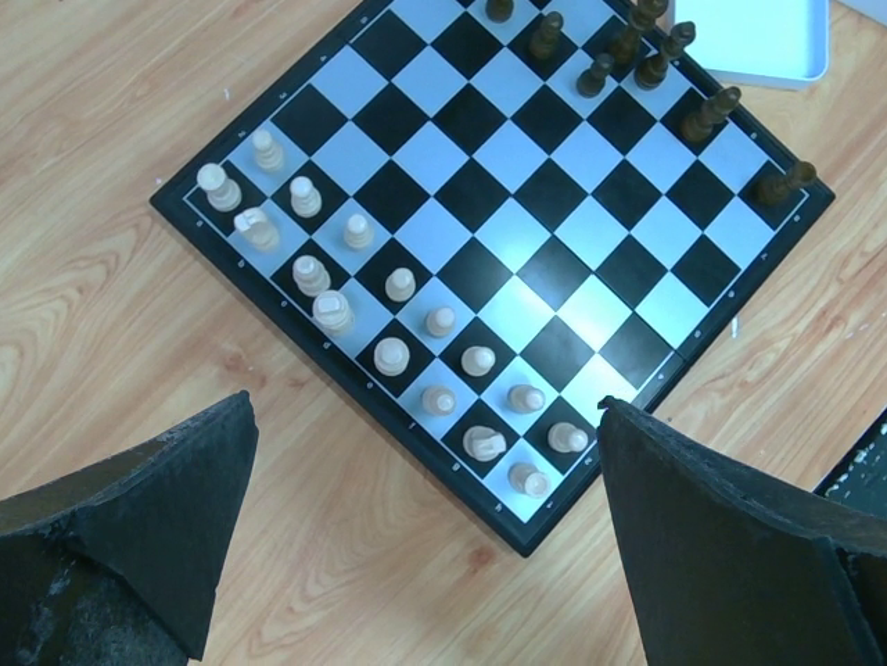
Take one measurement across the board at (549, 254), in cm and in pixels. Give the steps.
True span ≈ 27.8 cm
Edge pixels: (322, 40), (679, 377)
Apparent span = √((679 − 322)² + (377 − 40)²) = 491 px
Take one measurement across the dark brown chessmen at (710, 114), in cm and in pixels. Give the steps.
True span ≈ 4.0 cm
Edge pixels: (683, 137), (739, 90)
Apparent span = √((739 − 683)² + (137 − 90)²) = 73 px
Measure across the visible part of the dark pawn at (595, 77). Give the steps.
True span ≈ 2.7 cm
Edge pixels: (580, 94), (613, 58)
Apparent span = √((613 − 580)² + (94 − 58)²) = 49 px
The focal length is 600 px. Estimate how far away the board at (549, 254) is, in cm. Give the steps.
Distance = focal length × true span ÷ apparent span = 600 × 27.8 ÷ 491 = 34.0 cm
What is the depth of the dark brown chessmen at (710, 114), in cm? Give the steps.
Distance = focal length × true span ÷ apparent span = 600 × 4.0 ÷ 73 = 32.9 cm
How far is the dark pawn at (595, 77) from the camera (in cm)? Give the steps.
Distance = focal length × true span ÷ apparent span = 600 × 2.7 ÷ 49 = 33.1 cm
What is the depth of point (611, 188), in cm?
34.4
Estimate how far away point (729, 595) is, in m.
0.085
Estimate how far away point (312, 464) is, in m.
0.332
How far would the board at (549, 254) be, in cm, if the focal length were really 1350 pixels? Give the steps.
Distance = focal length × true span ÷ apparent span = 1350 × 27.8 ÷ 491 = 76.4 cm
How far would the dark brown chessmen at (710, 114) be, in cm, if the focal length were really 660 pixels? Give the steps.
Distance = focal length × true span ÷ apparent span = 660 × 4.0 ÷ 73 = 36.2 cm
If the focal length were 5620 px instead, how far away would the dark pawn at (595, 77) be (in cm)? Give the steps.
Distance = focal length × true span ÷ apparent span = 5620 × 2.7 ÷ 49 = 309.7 cm
